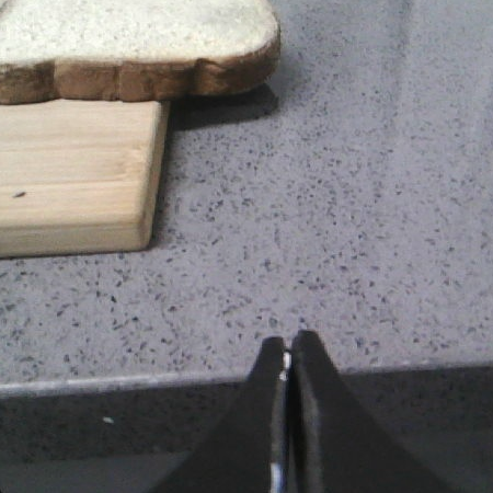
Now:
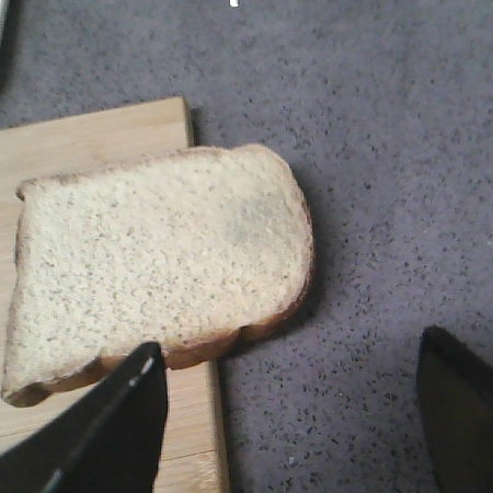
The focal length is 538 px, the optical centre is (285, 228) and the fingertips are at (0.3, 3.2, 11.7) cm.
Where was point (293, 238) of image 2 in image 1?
[259, 26]
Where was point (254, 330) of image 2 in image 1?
[209, 71]
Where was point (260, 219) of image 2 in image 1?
[231, 16]
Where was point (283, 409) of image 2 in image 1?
[225, 161]
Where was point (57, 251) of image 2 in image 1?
[37, 14]
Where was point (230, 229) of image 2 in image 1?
[202, 17]
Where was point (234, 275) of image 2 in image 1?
[199, 36]
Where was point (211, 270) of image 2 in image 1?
[179, 32]
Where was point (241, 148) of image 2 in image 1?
out of view
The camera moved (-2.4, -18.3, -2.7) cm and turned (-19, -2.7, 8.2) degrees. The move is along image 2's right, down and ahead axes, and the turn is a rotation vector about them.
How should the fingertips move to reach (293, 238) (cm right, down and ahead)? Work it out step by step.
Match in image 1: (259, 26)
Lens distortion: small
Without the rotation = (259, 26) rotated by (19, 2.7, -8.2) degrees = (233, -209)
Disparity in y = -209 - 238 = -447 px
Pixels from centre = -209 - 228 = -437 px
Depth = (focal length * move down - pixels from centre * move ahead) / disparity = (538 * (-18.3) - (-437) * (-2.7)) / (-447) = (-9845.4 - 1179.9) / (-447) = -11025.3 / (-447) = 24.7 cm
Right of the camera = (x - centre x) * depth / focal length = (293 - 285) * 24.7 / 538 = 0.4 cm
Down from the camera = (y - centre y) * depth / focal length = (238 - 228) * 24.7 / 538 = 0.5 cm
From the fingertips = (right, down, depth) - fingertips = (0.4, 0.5, 24.7) - (0.3, 3.2, 11.7) = (0.1, -2.7, 13.0) cm
Between the fingers? no
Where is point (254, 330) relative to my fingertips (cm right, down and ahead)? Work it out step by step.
Match in image 1: (209, 71)
Lens distortion: small
Without the rotation = (209, 71) rotated by (19, 2.7, -8.2) degrees = (185, -136)
Disparity in y = -136 - 330 = -466 px
Pixels from centre = -136 - 228 = -364 px
Depth = (focal length * move down - pixels from centre * move ahead) / disparity = (538 * (-18.3) - (-364) * (-2.7)) / (-466) = (-9845.4 - 982.8) / (-466) = -10828.2 / (-466) = 23.2 cm
Right of the camera = (x - centre x) * depth / focal length = (254 - 285) * 23.2 / 538 = -1.3 cm
Down from the camera = (y - centre y) * depth / focal length = (330 - 228) * 23.2 / 538 = 4.4 cm
From the fingertips = (right, down, depth) - fingertips = (-1.3, 4.4, 23.2) - (0.3, 3.2, 11.7) = (-1.6, 1.2, 11.5) cm
Between the fingers? no
